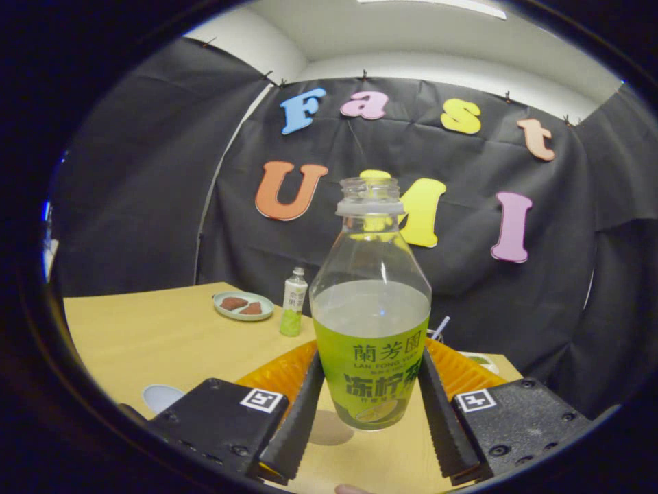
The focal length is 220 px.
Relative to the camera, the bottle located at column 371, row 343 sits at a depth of three inches.
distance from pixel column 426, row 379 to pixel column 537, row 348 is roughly thirty-four inches
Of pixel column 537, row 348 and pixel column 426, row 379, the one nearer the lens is pixel column 426, row 379.
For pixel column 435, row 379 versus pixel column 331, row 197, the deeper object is pixel column 331, row 197.
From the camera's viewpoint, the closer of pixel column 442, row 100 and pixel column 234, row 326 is pixel column 234, row 326.
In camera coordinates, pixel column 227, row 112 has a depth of thirty-five inches.
